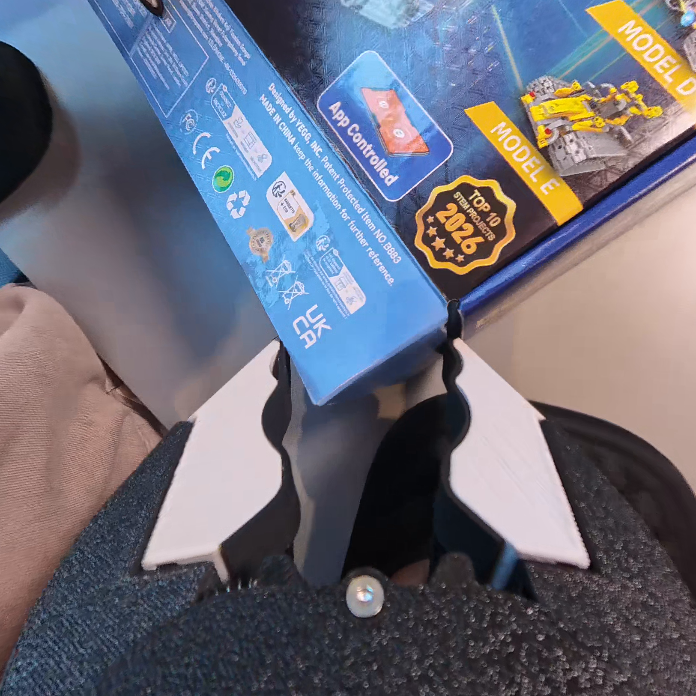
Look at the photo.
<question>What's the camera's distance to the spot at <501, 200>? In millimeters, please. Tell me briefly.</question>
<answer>Looking through the camera, the spot at <501, 200> is about 107 millimeters away.</answer>
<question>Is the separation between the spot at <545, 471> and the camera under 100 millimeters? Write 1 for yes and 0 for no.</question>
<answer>1</answer>
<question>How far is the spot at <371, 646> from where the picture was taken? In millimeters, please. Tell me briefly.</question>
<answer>Measured from the camera, the spot at <371, 646> is 43 millimeters away.</answer>
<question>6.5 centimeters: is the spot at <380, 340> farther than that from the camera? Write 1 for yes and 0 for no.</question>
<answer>1</answer>
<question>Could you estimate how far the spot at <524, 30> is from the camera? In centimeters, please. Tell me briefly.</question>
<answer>The range from the camera to the spot at <524, 30> is 11.1 centimeters.</answer>
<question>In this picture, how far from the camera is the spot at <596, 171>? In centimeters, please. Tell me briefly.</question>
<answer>The distance between the lens and the spot at <596, 171> is 9.9 centimeters.</answer>
